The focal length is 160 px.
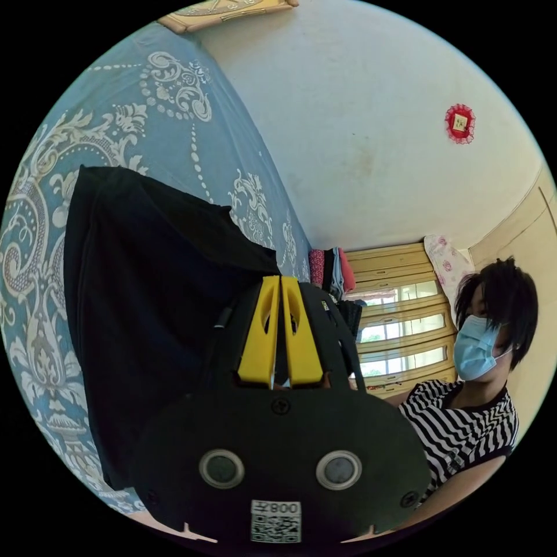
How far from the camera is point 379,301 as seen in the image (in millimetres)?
1554

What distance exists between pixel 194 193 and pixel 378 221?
143.4cm

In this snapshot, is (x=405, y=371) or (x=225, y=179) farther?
(x=405, y=371)

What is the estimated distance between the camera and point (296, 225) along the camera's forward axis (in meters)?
1.02

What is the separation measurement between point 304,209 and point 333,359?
114.5 centimetres

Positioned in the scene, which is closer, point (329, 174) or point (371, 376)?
point (329, 174)

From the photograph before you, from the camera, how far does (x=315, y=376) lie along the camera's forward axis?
0.06 meters

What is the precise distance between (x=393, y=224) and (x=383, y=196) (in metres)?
0.46

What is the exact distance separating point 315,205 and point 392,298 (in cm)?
128.1

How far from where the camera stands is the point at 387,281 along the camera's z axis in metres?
1.52

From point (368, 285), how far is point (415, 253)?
0.71 metres

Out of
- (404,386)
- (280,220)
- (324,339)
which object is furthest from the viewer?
(404,386)

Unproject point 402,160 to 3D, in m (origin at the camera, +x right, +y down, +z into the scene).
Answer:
(0.672, -0.680, 0.589)

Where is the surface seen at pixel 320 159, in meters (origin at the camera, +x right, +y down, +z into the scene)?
(0.199, -0.622, 0.665)

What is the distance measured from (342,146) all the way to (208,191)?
731mm

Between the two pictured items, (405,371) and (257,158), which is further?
(405,371)

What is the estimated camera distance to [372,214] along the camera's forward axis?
3.625 feet

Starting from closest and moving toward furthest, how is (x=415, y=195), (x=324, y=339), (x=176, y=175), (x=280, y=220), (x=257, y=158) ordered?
(x=324, y=339) → (x=176, y=175) → (x=257, y=158) → (x=280, y=220) → (x=415, y=195)

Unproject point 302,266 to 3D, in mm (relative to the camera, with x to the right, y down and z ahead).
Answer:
(142, -115, 1061)

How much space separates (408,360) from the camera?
1.29 meters

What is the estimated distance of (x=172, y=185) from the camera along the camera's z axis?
0.562 feet

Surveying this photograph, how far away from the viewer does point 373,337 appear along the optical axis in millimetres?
1507

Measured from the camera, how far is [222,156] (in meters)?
0.28
